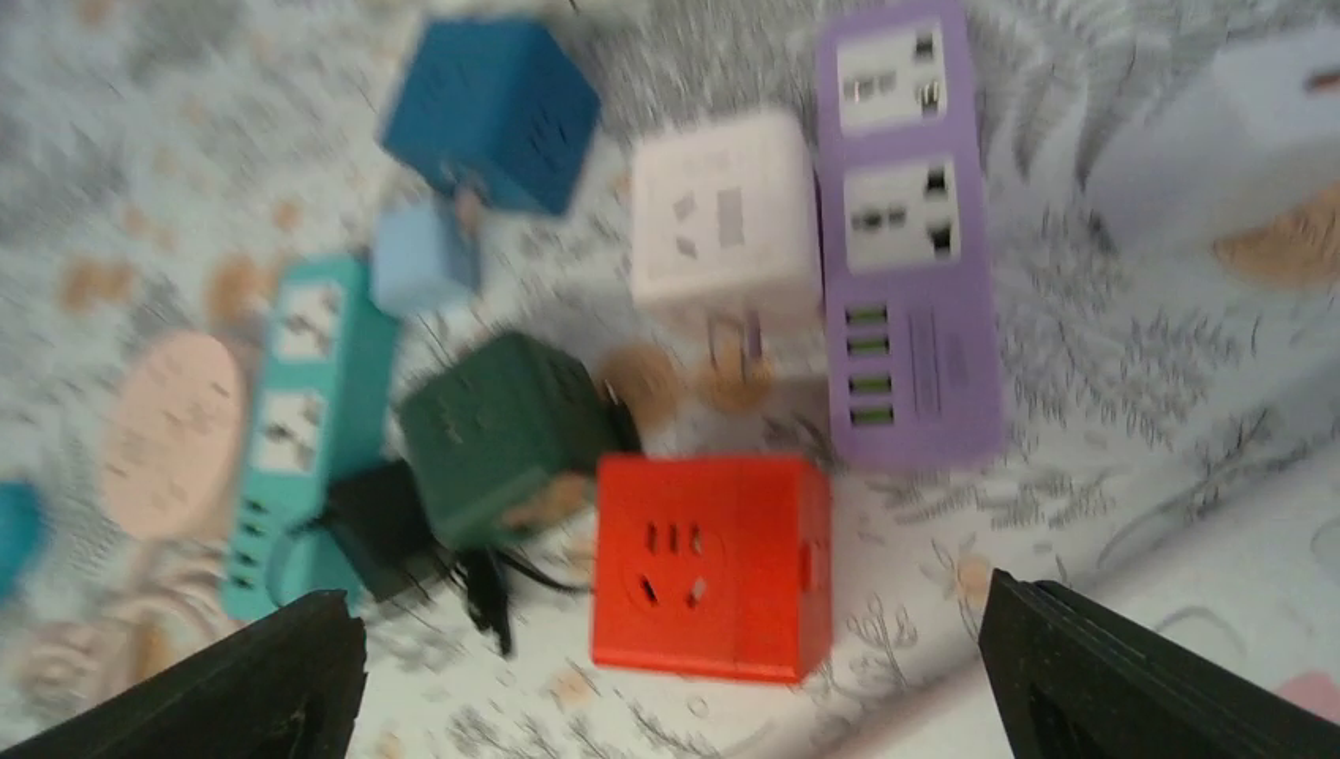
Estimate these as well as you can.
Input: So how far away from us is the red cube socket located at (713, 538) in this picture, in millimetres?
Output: 180 millimeters
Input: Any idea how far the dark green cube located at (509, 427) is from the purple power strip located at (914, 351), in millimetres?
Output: 127 millimeters
